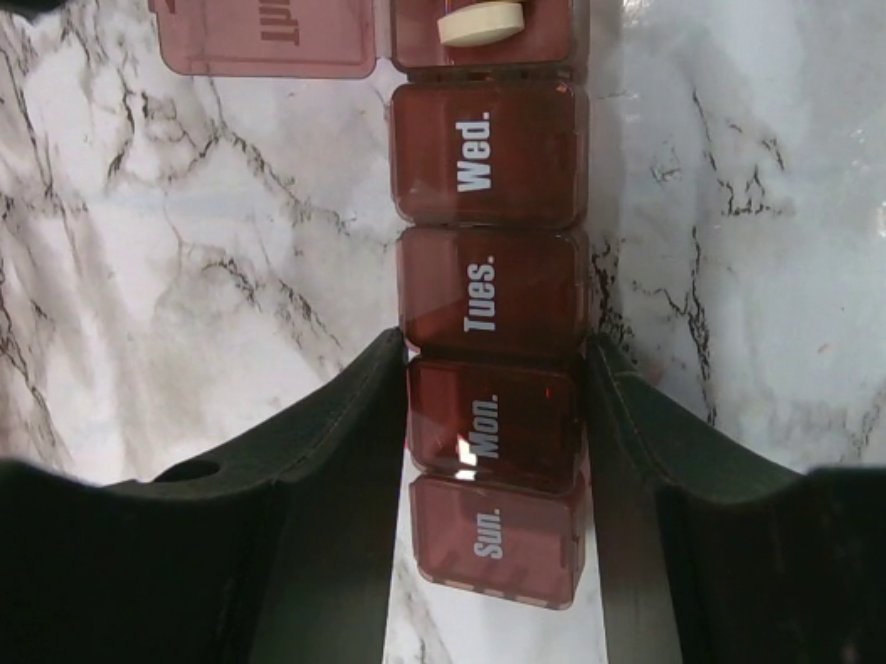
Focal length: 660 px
Work out how long the pill organizer at (496, 542) is.
3.9 centimetres

i need the depth for the pill organizer at (496, 542)
14.5 centimetres

